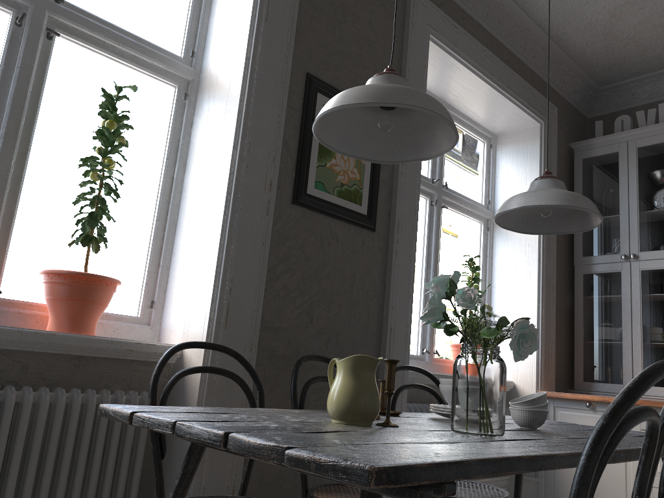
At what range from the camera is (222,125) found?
7.76 feet

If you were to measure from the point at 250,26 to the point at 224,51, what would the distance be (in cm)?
18

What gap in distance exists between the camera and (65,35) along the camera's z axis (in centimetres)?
224

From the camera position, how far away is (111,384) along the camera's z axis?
2060 millimetres

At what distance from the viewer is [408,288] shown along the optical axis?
2.92 meters

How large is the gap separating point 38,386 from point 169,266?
0.70 metres

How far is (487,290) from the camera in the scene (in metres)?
4.19

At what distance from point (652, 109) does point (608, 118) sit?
0.52m

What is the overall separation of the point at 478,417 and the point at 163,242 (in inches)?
62.7

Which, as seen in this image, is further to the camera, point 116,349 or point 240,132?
point 240,132

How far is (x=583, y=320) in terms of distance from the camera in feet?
13.6

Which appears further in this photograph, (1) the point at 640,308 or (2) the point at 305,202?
(1) the point at 640,308

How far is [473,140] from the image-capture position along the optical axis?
11.0 m

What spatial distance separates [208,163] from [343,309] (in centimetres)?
87

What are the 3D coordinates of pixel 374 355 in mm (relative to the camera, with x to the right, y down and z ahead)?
(84, 508, 2735)

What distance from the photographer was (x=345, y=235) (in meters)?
2.67

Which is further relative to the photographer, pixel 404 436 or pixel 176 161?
pixel 176 161

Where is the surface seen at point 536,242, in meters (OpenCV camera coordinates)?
(1.26, -0.04, 4.04)

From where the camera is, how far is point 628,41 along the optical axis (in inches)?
159

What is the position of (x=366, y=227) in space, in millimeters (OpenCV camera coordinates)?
(44, -104, 2760)

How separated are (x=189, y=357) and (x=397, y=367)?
926 millimetres

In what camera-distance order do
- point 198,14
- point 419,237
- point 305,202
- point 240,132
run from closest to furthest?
point 240,132, point 305,202, point 198,14, point 419,237

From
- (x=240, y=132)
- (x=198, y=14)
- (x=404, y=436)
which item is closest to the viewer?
(x=404, y=436)
